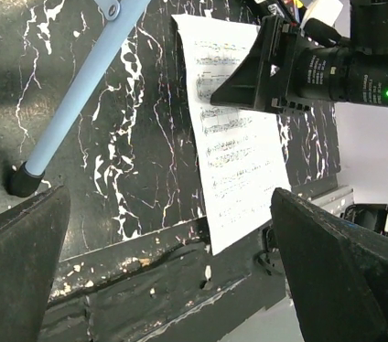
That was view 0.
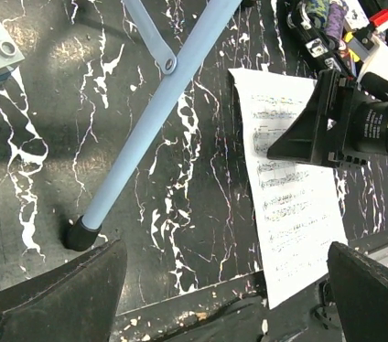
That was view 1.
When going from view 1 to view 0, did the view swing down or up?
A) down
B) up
A)
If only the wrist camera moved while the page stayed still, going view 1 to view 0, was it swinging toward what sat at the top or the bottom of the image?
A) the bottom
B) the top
A)
